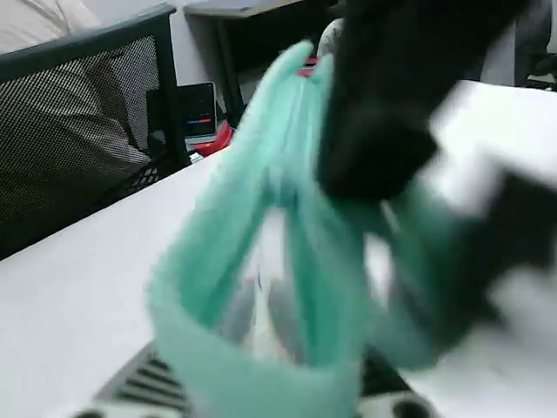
> depth of the spot at (1, 142)
I need it in mm.
~554 mm
> Let me know whether the spot at (546, 371) is farther from the camera than 500 mm. (yes/no)
no
> Tell me whether the spot at (96, 264) is closer to the camera than the spot at (13, 205). (yes/no)
yes
> From where this photo was taken, how far away is the spot at (49, 263) (mm)?
~382 mm
> the depth at the spot at (34, 60) (mm)?
~528 mm
